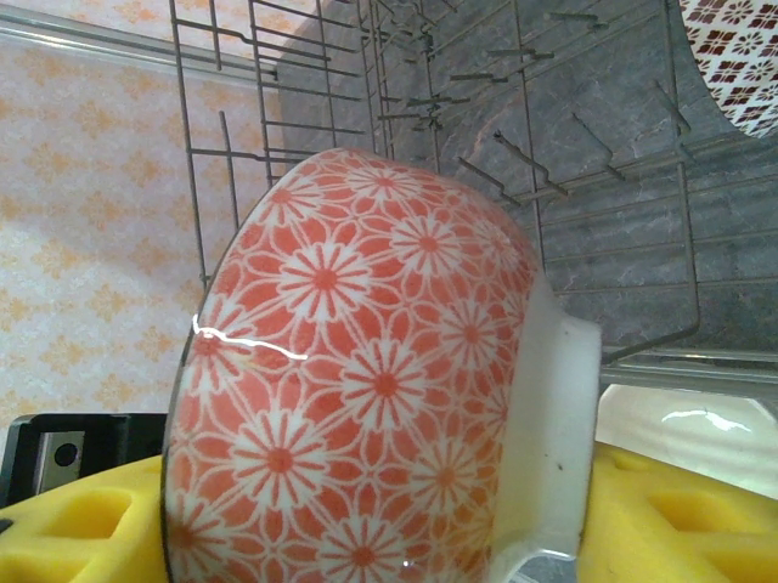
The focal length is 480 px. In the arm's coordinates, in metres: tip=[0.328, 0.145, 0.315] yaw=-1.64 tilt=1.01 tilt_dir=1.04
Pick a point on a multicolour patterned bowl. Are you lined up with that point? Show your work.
Multicolour patterned bowl: pixel (382, 422)
Where the gripper would land if it went straight down: (725, 362)
Offset right in the image ≈ 0.020 m (measured parallel to the ground, though from here the point appears left of the landing spot)
Offset up in the image ≈ 0.018 m (measured parallel to the ground, though from here the point appears below the landing spot)
Image right, in the arm's axes = (cos(yaw), sin(yaw)) = (cos(-1.64), sin(-1.64)) = (-0.069, -0.998)
Image up, in the arm's axes = (-sin(yaw), cos(yaw)) = (0.998, -0.069)
Move = offset right · image right + offset up · image up = 0.020 · (-0.069, -0.998) + 0.018 · (0.998, -0.069) = (0.017, -0.021) m
Target = tip + move = (0.328, 0.145) + (0.017, -0.021) = (0.345, 0.124) m
Distance to move = √(0.017² + (-0.021)²) = 0.027 m
Lined up (within 0.02 m)? 0.027 ≥ 0.02, so no
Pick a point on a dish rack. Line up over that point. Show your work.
Dish rack: pixel (571, 108)
Where the gripper would land if it went straight down: (725, 362)
Offset right in the image ≈ -0.163 m
Offset up in the image ≈ 0.161 m
Image right, in the arm's axes = (cos(yaw), sin(yaw)) = (cos(-1.64), sin(-1.64)) = (-0.069, -0.998)
Image up, in the arm's axes = (-sin(yaw), cos(yaw)) = (0.998, -0.069)
Move = offset right · image right + offset up · image up = -0.163 · (-0.069, -0.998) + 0.161 · (0.998, -0.069) = (0.172, 0.152) m
Target = tip + move = (0.328, 0.145) + (0.172, 0.152) = (0.500, 0.297) m
Distance to move = √(0.172² + 0.152²) = 0.230 m
Lined up before the move (within 0.02 m)? 0.230 ≥ 0.02, so no
